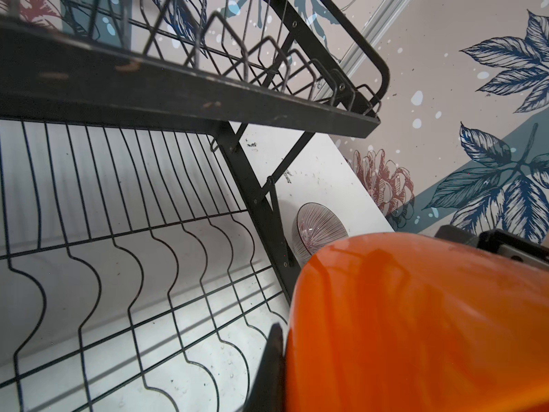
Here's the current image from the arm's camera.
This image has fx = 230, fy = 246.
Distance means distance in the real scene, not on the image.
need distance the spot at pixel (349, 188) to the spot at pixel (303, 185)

About 0.172 m.

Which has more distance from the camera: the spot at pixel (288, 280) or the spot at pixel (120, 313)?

The spot at pixel (288, 280).

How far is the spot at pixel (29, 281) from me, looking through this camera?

About 0.205 m.

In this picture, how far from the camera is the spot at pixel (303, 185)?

About 0.521 m.

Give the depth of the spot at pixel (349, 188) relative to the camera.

About 0.623 m.

